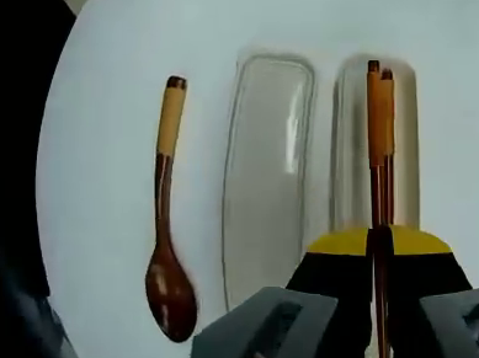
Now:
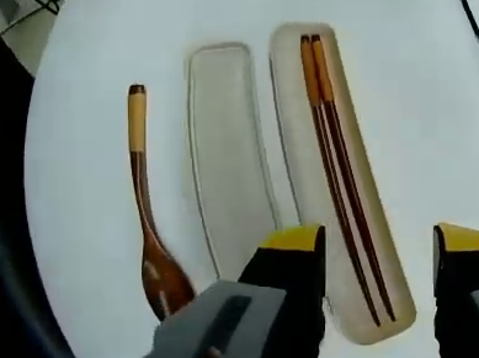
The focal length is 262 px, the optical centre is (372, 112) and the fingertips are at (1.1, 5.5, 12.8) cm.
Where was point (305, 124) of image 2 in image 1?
[360, 177]
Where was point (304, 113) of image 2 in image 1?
[361, 164]
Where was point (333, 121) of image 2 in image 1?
[387, 178]
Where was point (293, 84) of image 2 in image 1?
[355, 126]
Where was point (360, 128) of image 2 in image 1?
[420, 195]
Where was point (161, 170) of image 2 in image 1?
[187, 183]
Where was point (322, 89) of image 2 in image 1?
[382, 137]
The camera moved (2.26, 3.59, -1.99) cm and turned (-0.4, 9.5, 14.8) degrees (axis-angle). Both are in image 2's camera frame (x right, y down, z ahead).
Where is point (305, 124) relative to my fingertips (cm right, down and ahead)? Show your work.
Match in image 1: (360, 177)
Lens distortion: small
With the camera's turn undone = (360, 177) rotated by (0.4, -9.5, -14.8) degrees = (334, 183)
Disparity in y = 183 - 124 = 59 px
Pixels from centre = 183 - 112 = 71 px
Depth = (focal length · move down - pixels from centre · move ahead) / disparity = (262 · 3.59 - 71 · (-1.99)) / 59 = (940.58 - (-141.29)) / 59 = 1081.87 / 59 = 18.3 cm
Right of the camera = (x - centre x) · depth / focal length = (305 - 372) · 18.3 / 262 = -4.7 cm
Down from the camera = (y - centre y) · depth / focal length = (124 - 112) · 18.3 / 262 = 0.8 cm
From the fingertips = (right, down, depth) - fingertips = (-4.7, 0.8, 18.3) - (1.1, 5.5, 12.8) = (-5.8, -4.7, 5.5) cm
Between the fingers? no
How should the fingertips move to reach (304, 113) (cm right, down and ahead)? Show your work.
Match in image 1: (361, 164)
Lens distortion: small
With the camera's turn undone = (361, 164) rotated by (0.4, -9.5, -14.8) degrees = (331, 170)
Disparity in y = 170 - 113 = 57 px
Pixels from centre = 170 - 112 = 58 px
Depth = (focal length · move down - pixels from centre · move ahead) / disparity = (262 · 3.59 - 58 · (-1.99)) / 57 = (940.58 - (-115.42)) / 57 = 1056 / 57 = 18.5 cm
Right of the camera = (x - centre x) · depth / focal length = (304 - 372) · 18.5 / 262 = -4.8 cm
Down from the camera = (y - centre y) · depth / focal length = (113 - 112) · 18.5 / 262 = 0.1 cm
From the fingertips = (right, down, depth) - fingertips = (-4.8, 0.1, 18.5) - (1.1, 5.5, 12.8) = (-5.9, -5.4, 5.7) cm
Between the fingers? no
